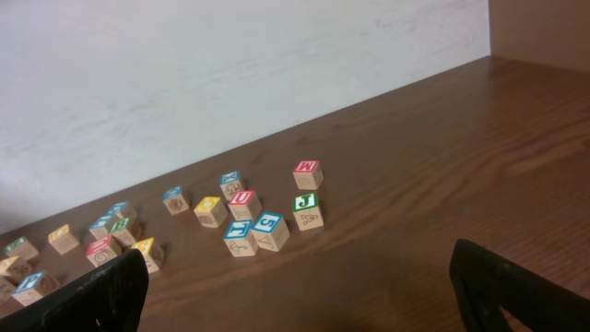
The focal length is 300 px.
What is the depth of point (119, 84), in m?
0.535
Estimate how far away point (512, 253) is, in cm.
25.7
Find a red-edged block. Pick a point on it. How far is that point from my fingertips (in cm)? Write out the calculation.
Where the fingertips would meet: at (291, 274), depth ≈ 9.5 cm
Red-edged block: at (308, 174), depth ≈ 41.1 cm
Ahead = object depth − fingertip depth = 41.1 − 9.5 = 31.6 cm
Right of the fingertips ≈ 2.3 cm
Down from the fingertips ≈ -2.1 cm
Straight-line distance = √(ahead² + right² + down²) = √(31.6² + 2.3² + (-2.1)²) = 31.8 cm
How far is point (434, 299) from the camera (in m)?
0.244
